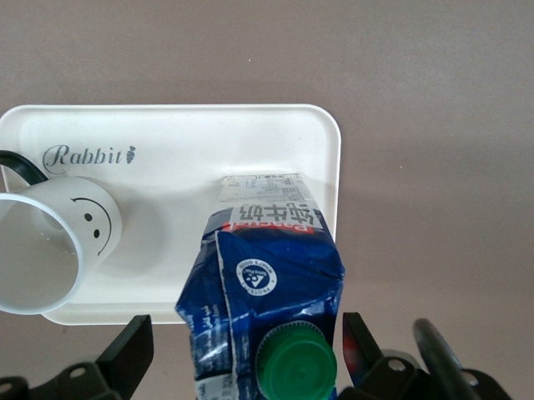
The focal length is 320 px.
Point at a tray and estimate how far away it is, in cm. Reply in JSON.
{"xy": [162, 158], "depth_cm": 29.9}
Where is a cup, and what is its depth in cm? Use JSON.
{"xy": [45, 264], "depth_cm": 28.2}
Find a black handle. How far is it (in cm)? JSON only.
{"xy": [10, 158], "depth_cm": 27.2}
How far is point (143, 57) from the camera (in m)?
0.279
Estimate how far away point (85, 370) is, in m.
0.104
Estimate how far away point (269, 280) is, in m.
0.136
